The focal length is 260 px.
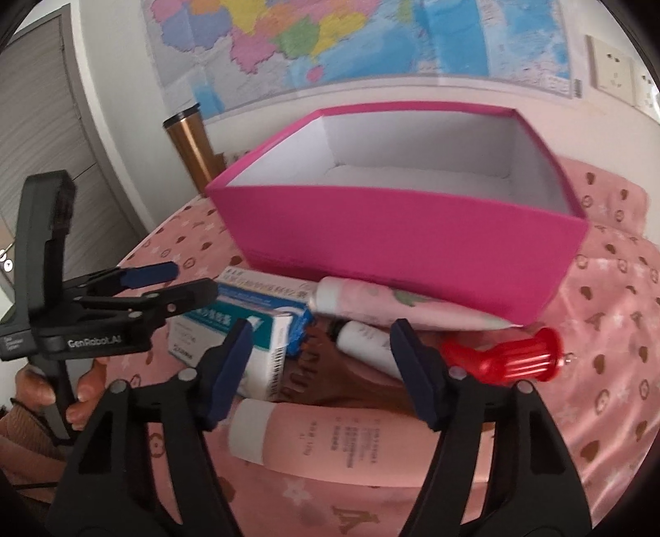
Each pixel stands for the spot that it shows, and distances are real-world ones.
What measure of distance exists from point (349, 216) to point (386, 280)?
0.059m

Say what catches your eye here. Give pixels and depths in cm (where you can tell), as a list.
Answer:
- large pink tube (351,442): 11.3 cm
- wall socket (610,68)
- small white bottle (366,343): 16.4 cm
- red-handled screwdriver (507,357): 11.5 cm

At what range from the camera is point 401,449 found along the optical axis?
0.108 meters

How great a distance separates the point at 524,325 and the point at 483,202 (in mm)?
116

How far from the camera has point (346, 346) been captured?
168 millimetres

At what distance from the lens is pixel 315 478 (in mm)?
106

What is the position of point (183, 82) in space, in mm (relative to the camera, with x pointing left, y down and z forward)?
(368, -470, 440)

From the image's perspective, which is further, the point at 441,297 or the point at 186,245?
the point at 186,245

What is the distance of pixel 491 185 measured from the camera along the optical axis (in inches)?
10.90

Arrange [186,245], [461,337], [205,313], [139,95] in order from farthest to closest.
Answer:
[139,95]
[186,245]
[205,313]
[461,337]

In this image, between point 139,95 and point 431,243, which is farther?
point 139,95

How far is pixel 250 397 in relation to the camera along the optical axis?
6.02 inches

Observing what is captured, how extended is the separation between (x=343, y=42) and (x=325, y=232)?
327mm

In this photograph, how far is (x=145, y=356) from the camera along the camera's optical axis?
0.206m

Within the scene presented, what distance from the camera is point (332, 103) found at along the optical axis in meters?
0.360

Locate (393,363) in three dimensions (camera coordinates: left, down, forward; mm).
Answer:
(-41, 61, 154)

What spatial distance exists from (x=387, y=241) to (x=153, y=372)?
0.243 m

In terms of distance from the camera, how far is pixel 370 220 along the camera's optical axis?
0.151 metres
